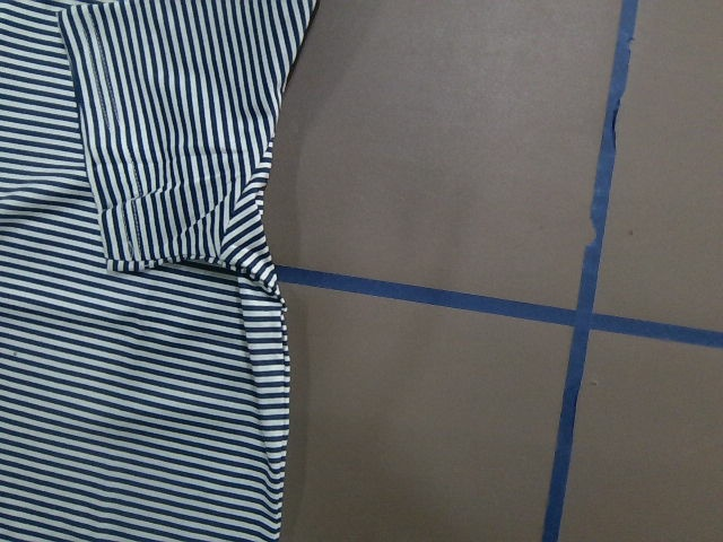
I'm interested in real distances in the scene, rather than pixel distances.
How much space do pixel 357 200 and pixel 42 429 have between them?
0.234 m

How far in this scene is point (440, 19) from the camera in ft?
1.067

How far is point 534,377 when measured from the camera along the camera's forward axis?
0.319m

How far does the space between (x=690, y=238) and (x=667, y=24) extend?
0.135 m

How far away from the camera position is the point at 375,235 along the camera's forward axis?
32.1 cm

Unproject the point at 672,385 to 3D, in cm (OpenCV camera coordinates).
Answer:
(19.0, 7.1, 32.0)

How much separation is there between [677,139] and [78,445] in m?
0.410

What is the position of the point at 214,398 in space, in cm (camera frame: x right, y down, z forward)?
(-8.9, 7.7, 31.1)

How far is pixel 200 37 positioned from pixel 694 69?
307 mm

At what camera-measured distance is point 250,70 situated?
0.312 m

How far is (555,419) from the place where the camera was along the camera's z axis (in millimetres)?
318

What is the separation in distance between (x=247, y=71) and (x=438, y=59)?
0.384ft

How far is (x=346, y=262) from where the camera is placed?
32.1cm

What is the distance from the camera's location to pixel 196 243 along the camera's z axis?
12.09 inches

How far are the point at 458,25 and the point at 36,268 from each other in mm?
298

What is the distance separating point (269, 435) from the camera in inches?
11.92

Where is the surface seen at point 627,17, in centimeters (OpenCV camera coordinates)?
(16.5, -15.8, 32.5)

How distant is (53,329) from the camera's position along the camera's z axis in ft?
1.030
